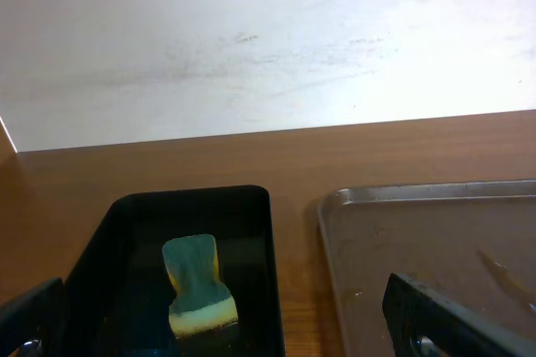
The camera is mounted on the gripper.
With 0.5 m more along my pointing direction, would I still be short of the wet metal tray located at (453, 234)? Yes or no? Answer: no
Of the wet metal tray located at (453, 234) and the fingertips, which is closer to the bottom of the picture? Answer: the fingertips
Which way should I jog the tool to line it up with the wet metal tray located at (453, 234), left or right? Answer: right
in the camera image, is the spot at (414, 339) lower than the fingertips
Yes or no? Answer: yes
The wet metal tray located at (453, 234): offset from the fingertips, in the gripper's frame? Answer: right by 0.230 m / down by 0.122 m / forward by 0.199 m
